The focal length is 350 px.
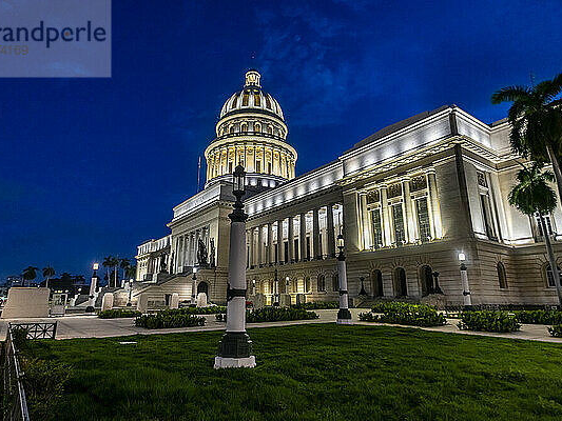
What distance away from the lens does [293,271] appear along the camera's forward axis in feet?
187

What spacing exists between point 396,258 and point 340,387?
35213mm

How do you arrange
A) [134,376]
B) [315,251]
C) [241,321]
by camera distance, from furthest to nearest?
1. [315,251]
2. [241,321]
3. [134,376]

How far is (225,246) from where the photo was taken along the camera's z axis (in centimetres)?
6628

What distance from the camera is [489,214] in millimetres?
38584

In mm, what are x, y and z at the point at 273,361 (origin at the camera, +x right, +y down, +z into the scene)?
(-208, 4139, 9466)

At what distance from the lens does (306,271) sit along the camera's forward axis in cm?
5483

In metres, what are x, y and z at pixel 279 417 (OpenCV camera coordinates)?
(-0.02, 3.18, 5.31)

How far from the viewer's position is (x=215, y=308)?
36.4 m

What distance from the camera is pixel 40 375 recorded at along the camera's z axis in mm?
5134

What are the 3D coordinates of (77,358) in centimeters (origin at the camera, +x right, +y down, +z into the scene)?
(-591, 430, 985)

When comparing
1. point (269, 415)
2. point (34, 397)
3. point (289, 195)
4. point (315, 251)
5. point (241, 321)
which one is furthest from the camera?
point (289, 195)

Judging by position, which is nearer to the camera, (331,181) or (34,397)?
(34,397)

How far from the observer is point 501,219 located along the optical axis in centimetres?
3924

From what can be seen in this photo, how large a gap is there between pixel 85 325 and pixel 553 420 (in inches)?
984

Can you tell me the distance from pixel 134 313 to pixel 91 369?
24.8 metres

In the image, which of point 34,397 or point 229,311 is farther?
point 229,311

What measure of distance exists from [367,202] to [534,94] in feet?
77.1

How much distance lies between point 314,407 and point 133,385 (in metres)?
3.54

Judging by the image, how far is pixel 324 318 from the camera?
27.0 meters

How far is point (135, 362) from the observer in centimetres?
918

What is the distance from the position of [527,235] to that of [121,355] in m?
41.3

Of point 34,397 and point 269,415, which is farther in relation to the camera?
point 269,415
